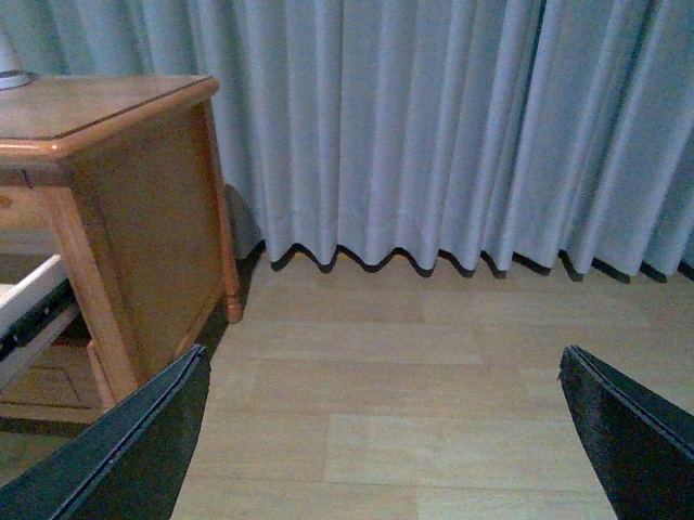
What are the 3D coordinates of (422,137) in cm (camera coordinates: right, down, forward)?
(16.6, -28.3, 95.1)

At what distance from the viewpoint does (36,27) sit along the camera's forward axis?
2.733 ft

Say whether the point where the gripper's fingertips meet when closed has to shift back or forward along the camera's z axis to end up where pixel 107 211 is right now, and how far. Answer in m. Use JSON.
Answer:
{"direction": "forward", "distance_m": 0.386}

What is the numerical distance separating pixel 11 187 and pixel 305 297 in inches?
27.67

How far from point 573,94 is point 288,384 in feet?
2.720

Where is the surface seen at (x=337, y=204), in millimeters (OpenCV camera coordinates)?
(-23, -148, 1051)

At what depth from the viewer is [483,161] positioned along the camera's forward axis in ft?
3.096

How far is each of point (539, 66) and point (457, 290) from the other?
53.0 centimetres

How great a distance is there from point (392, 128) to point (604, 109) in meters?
0.448

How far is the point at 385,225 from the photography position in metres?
1.072

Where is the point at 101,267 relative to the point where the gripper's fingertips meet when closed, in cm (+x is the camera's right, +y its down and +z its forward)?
(-27.9, -2.0, 37.4)

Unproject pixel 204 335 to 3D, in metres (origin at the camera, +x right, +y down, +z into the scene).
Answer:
(-0.314, 0.154, 0.948)

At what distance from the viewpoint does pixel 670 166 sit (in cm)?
89.3

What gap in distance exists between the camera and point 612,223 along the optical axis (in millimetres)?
1053

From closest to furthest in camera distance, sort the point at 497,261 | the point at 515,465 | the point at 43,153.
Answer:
the point at 43,153 < the point at 515,465 < the point at 497,261

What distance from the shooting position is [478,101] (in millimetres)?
908

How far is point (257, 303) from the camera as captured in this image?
1.053 m

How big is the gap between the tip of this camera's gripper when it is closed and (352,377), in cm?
76.5

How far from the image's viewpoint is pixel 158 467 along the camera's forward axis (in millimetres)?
79

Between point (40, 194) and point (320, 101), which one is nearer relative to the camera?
point (40, 194)

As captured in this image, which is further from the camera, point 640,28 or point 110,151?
point 640,28

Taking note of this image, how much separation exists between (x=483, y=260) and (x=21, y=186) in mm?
1060

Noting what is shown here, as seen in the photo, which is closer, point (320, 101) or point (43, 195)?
point (43, 195)

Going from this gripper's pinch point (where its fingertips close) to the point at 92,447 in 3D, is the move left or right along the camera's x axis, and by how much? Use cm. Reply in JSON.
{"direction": "left", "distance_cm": 4.8}

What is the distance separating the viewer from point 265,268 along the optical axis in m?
1.191

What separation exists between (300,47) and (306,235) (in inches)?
17.25

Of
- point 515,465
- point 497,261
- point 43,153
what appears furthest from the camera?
point 497,261
